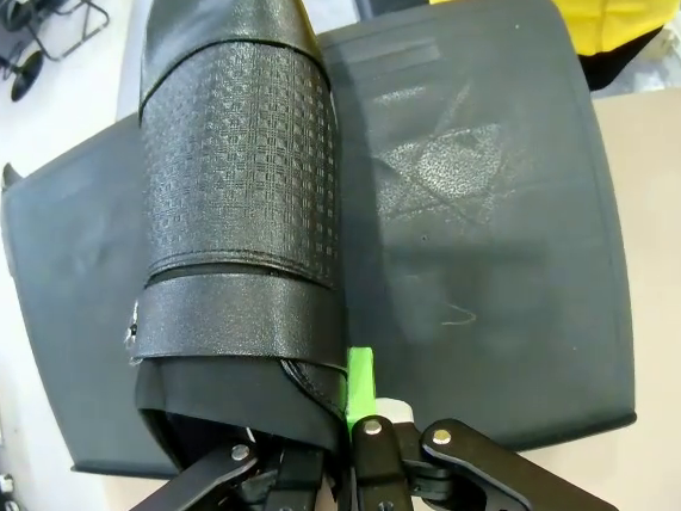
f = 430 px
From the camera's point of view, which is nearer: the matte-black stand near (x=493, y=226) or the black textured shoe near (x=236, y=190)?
black textured shoe
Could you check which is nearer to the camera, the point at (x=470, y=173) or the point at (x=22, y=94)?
point at (x=470, y=173)
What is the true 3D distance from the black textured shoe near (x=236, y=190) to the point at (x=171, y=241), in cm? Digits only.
2.2
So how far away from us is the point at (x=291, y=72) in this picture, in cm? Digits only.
12.0
